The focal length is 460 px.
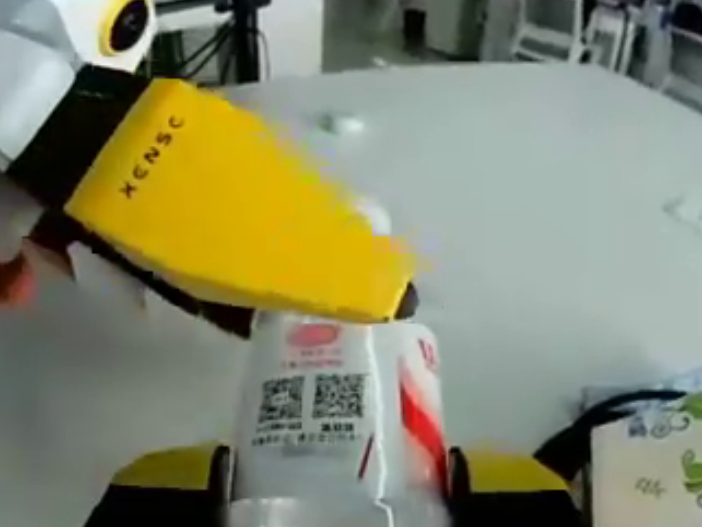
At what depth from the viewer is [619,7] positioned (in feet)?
8.393

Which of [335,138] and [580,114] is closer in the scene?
[335,138]

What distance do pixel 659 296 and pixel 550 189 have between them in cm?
14.5

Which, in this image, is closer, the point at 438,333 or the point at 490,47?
the point at 438,333

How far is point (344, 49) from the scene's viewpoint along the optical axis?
3.742 m

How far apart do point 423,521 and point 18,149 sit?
0.111m

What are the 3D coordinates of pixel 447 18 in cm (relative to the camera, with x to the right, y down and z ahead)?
(87.4, -215.9, 363.3)

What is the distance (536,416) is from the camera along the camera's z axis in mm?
198

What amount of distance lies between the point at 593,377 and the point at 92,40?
0.880ft

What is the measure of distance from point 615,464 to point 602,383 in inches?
4.06

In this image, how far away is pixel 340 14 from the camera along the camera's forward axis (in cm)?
412.8

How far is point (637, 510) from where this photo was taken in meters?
0.108

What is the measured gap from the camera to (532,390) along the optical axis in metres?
0.211

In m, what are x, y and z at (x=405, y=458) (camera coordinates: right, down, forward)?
(0.012, 0.040, 0.089)

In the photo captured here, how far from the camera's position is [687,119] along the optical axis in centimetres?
67.8

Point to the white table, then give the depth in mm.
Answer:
(543, 215), 341 mm

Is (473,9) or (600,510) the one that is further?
(473,9)

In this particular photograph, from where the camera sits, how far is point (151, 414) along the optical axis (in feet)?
0.611

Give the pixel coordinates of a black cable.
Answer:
(587,423)
